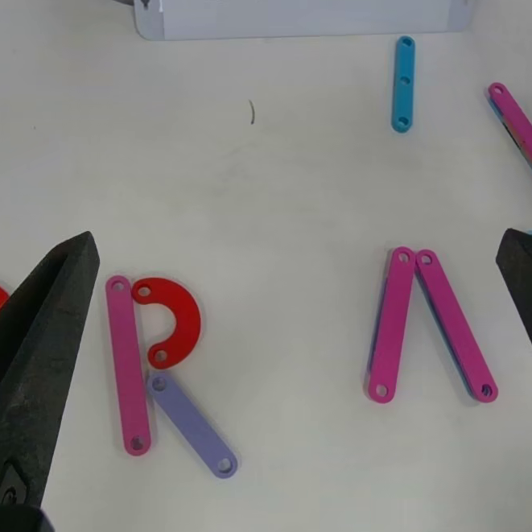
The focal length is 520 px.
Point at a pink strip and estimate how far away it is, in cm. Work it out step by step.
Position in the image: (451, 319)
Opposite edges: (421, 251), (489, 401)
Apparent size = sqrt((489 - 421)^2 + (401 - 251)^2) = 165 px
Real size: about 13.0 cm
Distance from the camera = focal length * real size / apparent size = 520 * 13.0 / 165 = 41.0 cm
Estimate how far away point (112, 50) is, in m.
0.493
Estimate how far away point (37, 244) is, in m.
0.398
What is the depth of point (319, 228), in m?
0.446
